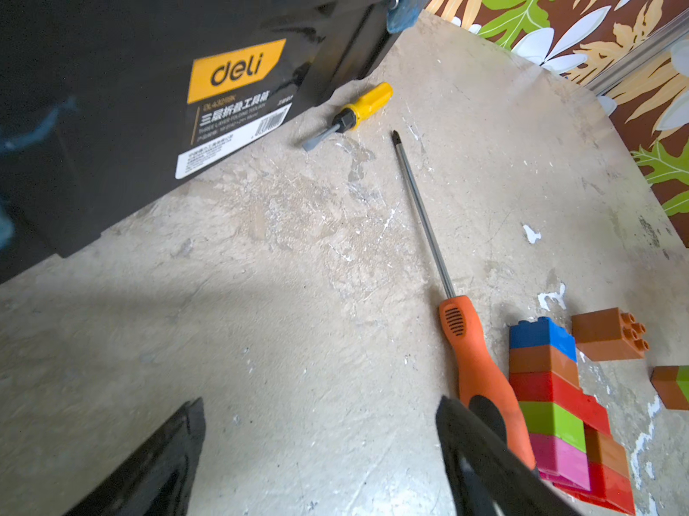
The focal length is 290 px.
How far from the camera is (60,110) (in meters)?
0.059

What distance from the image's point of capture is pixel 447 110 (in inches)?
13.30

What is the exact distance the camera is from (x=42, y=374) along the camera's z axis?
0.348 ft

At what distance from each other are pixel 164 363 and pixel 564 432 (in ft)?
0.795

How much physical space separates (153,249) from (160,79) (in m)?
0.083

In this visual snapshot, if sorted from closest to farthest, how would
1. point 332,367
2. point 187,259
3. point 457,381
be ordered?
1. point 187,259
2. point 332,367
3. point 457,381

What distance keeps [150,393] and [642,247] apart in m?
0.676

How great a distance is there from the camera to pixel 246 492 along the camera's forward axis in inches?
5.04

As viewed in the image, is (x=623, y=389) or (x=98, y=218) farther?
(x=623, y=389)

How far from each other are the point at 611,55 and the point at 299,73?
0.879 m

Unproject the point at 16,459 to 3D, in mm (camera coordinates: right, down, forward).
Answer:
(-117, 68, 96)

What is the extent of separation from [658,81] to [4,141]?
105.0 cm

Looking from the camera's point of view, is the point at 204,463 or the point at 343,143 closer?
the point at 204,463

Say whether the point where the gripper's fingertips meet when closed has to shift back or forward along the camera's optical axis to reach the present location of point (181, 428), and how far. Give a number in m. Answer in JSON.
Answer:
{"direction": "back", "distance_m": 0.018}

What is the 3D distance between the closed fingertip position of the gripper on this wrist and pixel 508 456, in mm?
51

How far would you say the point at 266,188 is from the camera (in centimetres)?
18.4

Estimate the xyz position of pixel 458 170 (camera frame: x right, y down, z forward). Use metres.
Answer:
(0.116, -0.085, 0.305)

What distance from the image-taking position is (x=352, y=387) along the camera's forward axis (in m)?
0.170

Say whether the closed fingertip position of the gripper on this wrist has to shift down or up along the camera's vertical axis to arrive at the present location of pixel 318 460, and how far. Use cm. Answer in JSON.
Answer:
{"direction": "down", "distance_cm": 4.7}

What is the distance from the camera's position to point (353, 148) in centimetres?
23.8

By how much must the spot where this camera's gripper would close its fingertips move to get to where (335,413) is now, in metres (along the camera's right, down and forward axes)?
(0.001, 0.031, 0.064)

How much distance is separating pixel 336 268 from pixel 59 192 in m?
0.138

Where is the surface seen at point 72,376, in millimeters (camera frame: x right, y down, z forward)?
(-110, 45, 110)

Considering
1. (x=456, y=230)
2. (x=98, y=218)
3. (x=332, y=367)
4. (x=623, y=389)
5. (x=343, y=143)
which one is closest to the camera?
(x=98, y=218)

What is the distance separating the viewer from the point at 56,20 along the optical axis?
0.155 ft

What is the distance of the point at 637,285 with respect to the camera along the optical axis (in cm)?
43.1

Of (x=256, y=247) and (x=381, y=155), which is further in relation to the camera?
(x=381, y=155)
